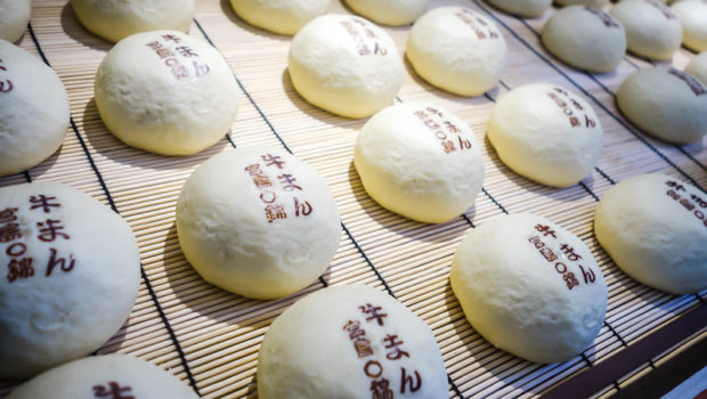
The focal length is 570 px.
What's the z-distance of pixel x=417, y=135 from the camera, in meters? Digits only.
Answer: 0.405
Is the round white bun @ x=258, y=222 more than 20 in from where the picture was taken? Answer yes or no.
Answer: no
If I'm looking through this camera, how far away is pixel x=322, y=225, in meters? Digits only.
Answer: 0.348
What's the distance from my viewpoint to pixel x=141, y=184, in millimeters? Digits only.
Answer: 382
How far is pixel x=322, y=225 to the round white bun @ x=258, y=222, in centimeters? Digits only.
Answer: 4.1
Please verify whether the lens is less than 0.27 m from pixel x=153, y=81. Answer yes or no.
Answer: no
